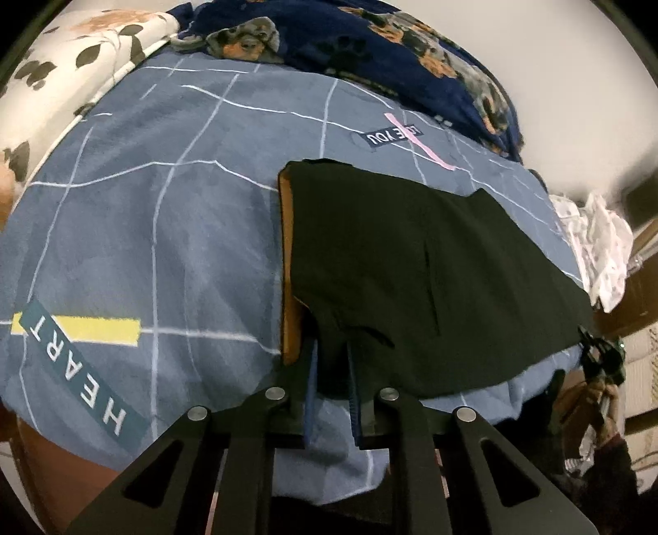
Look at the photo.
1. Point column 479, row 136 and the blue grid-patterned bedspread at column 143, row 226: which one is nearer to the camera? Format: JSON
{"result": "blue grid-patterned bedspread at column 143, row 226"}
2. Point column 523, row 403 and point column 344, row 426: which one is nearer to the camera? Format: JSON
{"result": "point column 344, row 426"}
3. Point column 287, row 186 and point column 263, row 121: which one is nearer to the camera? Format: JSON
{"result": "point column 287, row 186"}
